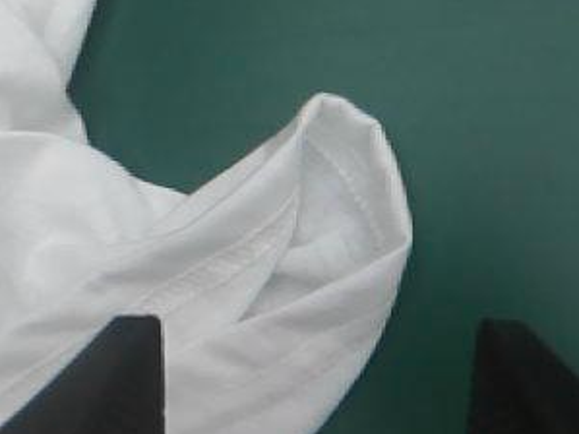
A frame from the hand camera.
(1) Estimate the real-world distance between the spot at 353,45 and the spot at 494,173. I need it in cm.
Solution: 4.6 cm
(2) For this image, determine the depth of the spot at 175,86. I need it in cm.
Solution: 23.9 cm
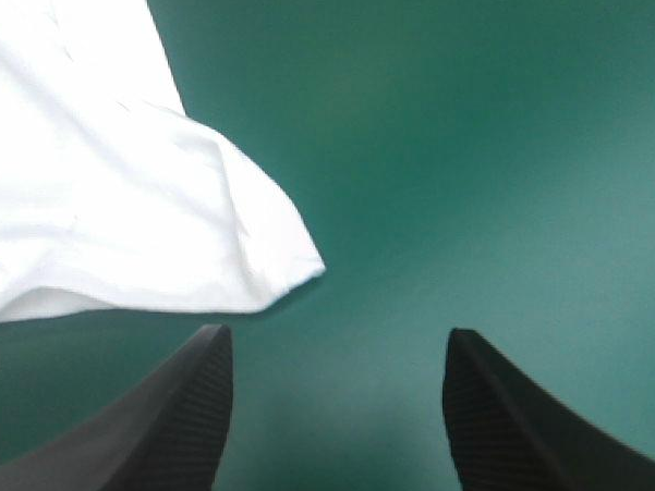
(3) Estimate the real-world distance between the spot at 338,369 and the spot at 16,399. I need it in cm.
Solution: 11.0 cm
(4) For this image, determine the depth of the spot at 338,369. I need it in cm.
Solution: 19.4 cm
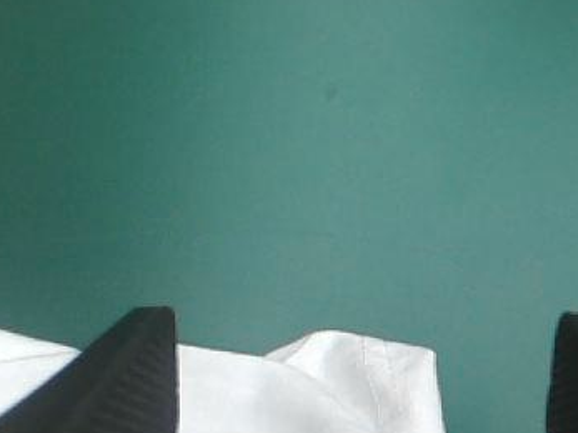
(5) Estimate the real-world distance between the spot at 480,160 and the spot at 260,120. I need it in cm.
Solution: 7.4 cm
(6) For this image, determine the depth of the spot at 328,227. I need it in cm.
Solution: 26.4 cm
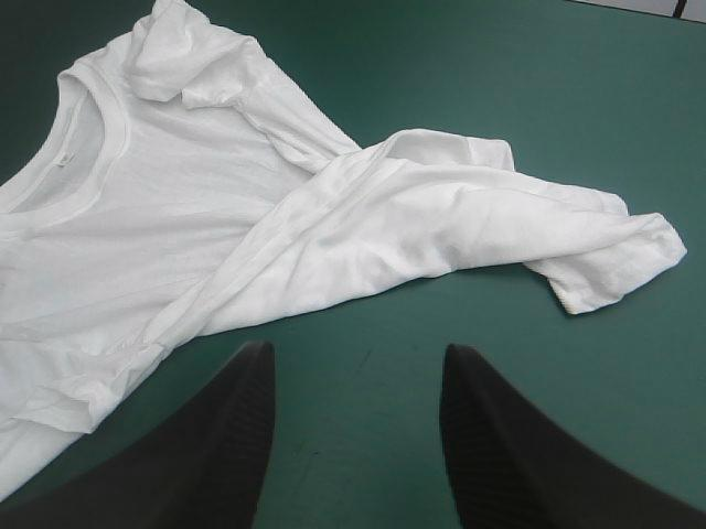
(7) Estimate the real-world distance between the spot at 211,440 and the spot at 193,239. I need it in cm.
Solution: 41.6 cm
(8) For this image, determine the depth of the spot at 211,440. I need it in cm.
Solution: 7.9 cm
